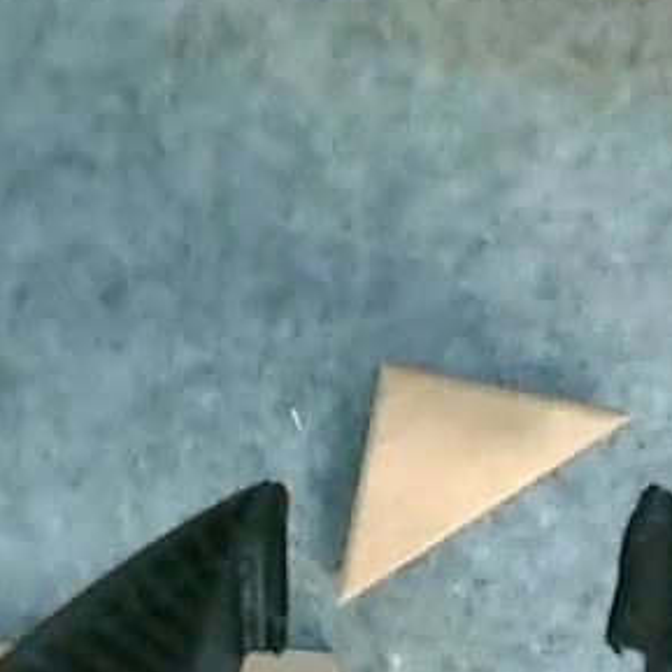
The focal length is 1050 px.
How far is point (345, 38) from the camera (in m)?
0.15
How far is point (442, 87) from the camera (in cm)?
14.8
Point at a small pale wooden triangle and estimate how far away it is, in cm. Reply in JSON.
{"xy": [454, 445], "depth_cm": 14.3}
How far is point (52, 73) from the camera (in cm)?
15.0
